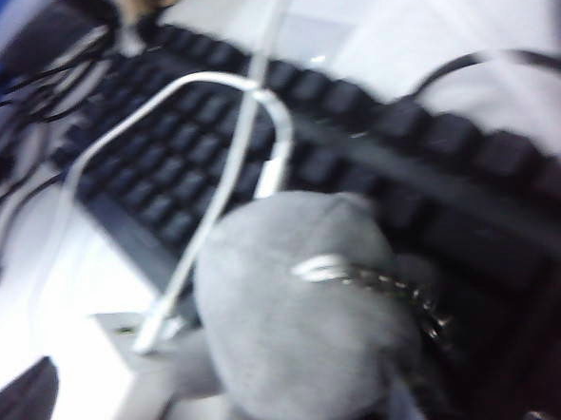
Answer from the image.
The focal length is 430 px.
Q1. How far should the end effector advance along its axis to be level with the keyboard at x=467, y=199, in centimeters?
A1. 6.0 cm

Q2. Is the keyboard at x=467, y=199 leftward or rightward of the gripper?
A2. right

